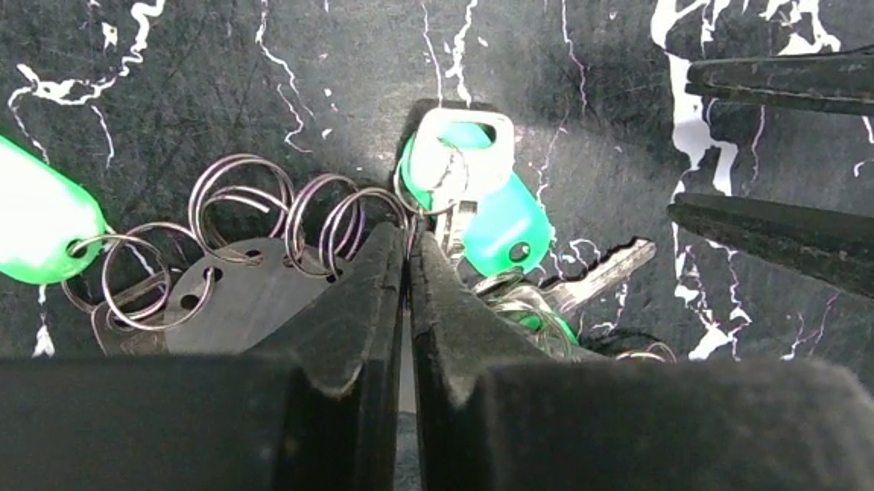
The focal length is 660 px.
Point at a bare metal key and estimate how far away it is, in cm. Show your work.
Position in the image: (567, 295)
Endpoints: (551, 304), (654, 249)
Size in the image = √((654 - 551)² + (304 - 249)²) = 117 px
True size ≈ 3.2 cm
Depth = focal length · true size / size in the image = 660 · 3.2 / 117 = 18.1 cm
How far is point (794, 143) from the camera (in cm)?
18.0
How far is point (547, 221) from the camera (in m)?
0.165
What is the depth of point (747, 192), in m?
0.181
